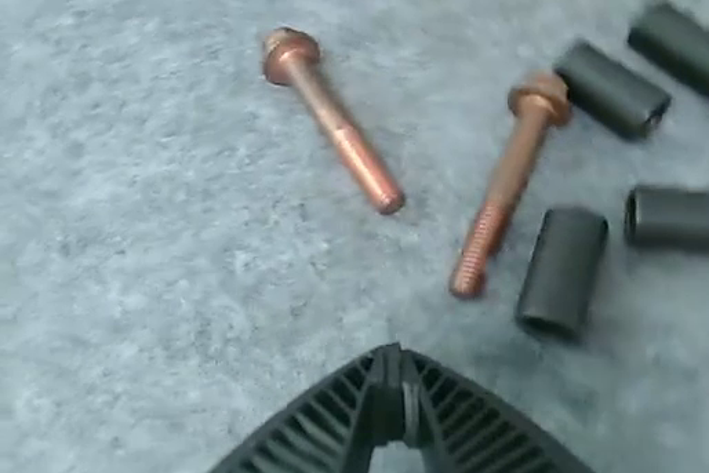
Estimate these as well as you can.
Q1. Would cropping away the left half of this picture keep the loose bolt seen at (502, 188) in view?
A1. Yes.

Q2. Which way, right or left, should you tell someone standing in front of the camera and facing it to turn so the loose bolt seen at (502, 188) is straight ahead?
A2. Left.

